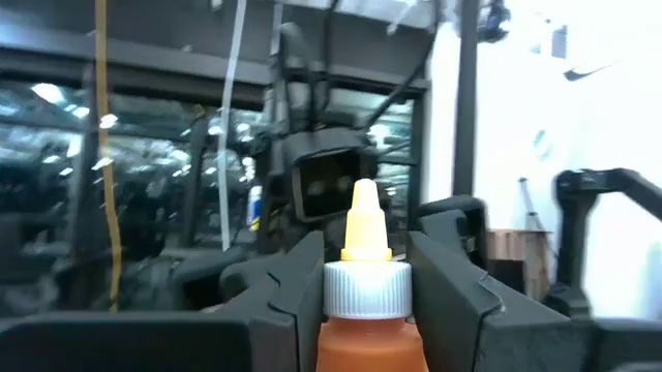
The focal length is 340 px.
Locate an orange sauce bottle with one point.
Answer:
[364,309]

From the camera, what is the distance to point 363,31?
2.404m

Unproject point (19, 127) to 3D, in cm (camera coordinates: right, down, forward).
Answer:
(-200.9, -39.3, 211.5)

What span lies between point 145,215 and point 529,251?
11.300ft

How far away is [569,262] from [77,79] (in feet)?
8.436

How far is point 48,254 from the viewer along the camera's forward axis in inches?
75.46

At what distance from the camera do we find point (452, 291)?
0.237 feet

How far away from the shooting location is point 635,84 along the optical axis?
2267 millimetres

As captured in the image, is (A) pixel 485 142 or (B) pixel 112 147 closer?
(B) pixel 112 147

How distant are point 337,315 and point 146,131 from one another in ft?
8.477

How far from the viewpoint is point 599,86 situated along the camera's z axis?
250.6cm

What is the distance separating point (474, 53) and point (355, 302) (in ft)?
2.302

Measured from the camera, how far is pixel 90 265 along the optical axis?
6.855 feet

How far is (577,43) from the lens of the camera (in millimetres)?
2458

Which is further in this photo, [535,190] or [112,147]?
[535,190]

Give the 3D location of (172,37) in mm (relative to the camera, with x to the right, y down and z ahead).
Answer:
(-1023, -959, 2099)

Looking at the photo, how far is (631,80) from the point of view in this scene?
2.288 meters
